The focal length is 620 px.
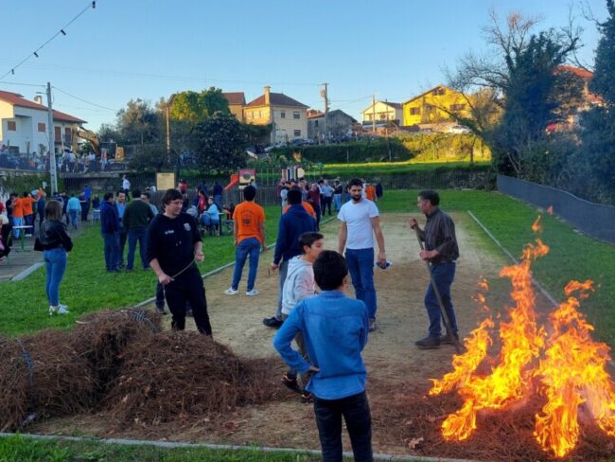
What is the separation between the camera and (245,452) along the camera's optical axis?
459 centimetres

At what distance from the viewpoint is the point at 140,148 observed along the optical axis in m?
47.5

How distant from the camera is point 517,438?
4700 millimetres

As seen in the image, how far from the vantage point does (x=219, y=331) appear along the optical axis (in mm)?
8186

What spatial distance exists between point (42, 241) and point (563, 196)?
780 inches

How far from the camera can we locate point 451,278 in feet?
23.6

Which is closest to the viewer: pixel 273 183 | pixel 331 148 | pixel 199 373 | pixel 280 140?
pixel 199 373

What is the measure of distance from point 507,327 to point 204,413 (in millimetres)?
2765

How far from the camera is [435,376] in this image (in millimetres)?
6295

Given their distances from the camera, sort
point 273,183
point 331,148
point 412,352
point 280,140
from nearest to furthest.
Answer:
point 412,352 → point 273,183 → point 331,148 → point 280,140

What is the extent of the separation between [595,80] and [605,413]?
23.4 m

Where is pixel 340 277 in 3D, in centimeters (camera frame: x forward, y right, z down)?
(361, 18, 26)

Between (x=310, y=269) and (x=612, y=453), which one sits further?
(x=310, y=269)

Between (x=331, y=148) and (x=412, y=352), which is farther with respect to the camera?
(x=331, y=148)

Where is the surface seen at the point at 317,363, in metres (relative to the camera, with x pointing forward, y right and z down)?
(3.53, 0.05, 0.73)

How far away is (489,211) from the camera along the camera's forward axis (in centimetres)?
2864

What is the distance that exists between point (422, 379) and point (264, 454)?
218 centimetres

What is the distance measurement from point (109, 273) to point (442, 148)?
46101 mm

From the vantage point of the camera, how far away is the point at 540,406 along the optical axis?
505cm

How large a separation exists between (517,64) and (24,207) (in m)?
32.1

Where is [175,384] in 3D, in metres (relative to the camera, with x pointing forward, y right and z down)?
(5.50, -1.16, 1.34)

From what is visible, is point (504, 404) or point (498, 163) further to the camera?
point (498, 163)

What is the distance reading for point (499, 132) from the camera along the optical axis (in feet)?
135
